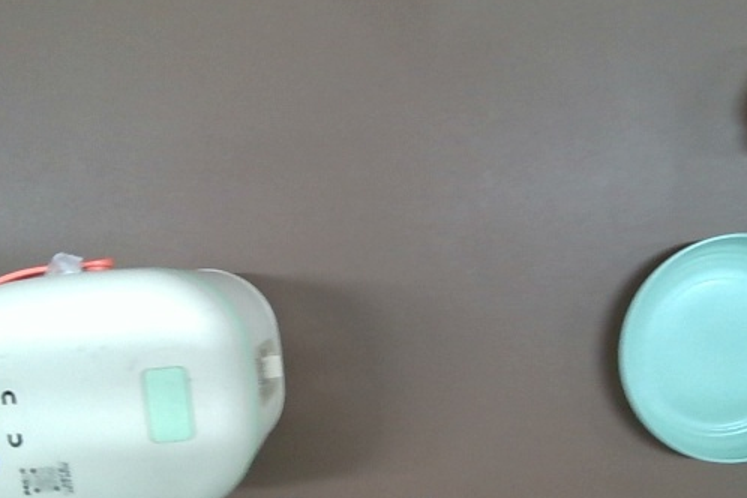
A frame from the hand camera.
The span of the mint-green button at pixel (x=165, y=384) along its longest direction is 4.4cm.
The real width of the mint-green button at pixel (x=165, y=384) is roughly 2.6cm.
